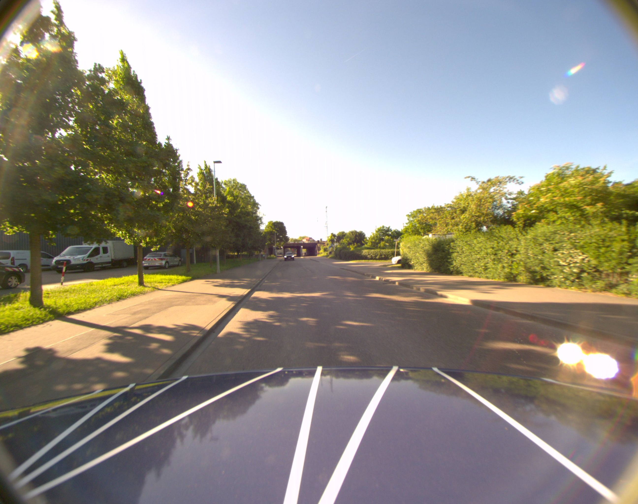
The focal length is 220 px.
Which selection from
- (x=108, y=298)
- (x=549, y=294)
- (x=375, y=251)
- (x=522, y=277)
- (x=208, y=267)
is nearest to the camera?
(x=549, y=294)

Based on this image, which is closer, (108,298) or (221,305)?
(221,305)

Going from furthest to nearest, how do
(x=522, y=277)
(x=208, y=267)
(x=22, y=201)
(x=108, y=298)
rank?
(x=208, y=267) → (x=522, y=277) → (x=108, y=298) → (x=22, y=201)

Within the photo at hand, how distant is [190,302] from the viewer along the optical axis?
7.59m

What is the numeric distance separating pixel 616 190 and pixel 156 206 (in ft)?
43.7

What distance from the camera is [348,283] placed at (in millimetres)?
10996

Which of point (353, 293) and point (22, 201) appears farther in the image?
point (353, 293)

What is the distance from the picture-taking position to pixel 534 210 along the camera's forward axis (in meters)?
8.00

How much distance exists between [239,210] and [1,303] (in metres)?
20.5

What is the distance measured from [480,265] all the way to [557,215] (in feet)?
11.1

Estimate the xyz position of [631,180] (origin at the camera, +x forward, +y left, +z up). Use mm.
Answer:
(6766, -9394, 2238)

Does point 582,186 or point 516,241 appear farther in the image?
point 516,241

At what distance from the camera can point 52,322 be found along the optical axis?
540cm

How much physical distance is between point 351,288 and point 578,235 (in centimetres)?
734

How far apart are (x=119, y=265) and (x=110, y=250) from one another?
2.19 meters

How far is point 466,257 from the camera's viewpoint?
10.9 meters

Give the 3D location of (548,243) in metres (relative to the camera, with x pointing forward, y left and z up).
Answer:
(7.47, -7.61, 0.37)

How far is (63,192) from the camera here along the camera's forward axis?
490 cm

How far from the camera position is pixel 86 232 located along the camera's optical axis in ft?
17.8

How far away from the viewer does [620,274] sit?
628 centimetres

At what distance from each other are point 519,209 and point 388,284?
559 cm

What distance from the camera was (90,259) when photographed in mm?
17626

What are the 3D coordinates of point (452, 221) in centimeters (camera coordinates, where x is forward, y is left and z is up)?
(1027, -606, 153)
